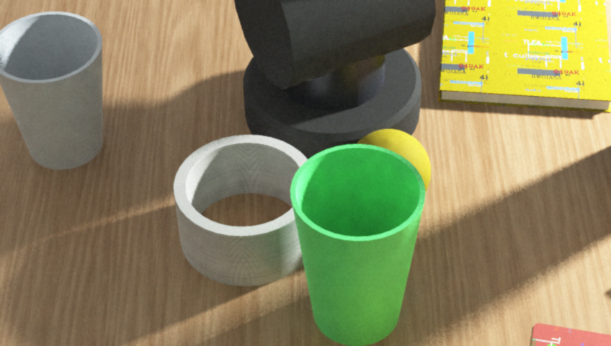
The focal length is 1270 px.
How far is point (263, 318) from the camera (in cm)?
80.1
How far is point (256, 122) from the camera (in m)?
0.898
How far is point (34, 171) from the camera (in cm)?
89.8
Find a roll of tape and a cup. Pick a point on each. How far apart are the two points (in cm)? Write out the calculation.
Roll of tape: pixel (228, 178), depth ≈ 86.5 cm
Cup: pixel (58, 104), depth ≈ 84.6 cm
Gap in the image plane ≈ 12.3 cm
Depth gap = 86.5 - 84.6 = 1.9 cm
Straight-line distance = sqrt(gap in the image plane^2 + depth gap^2) = sqrt(12.3^2 + 1.9^2) = 12.4 cm
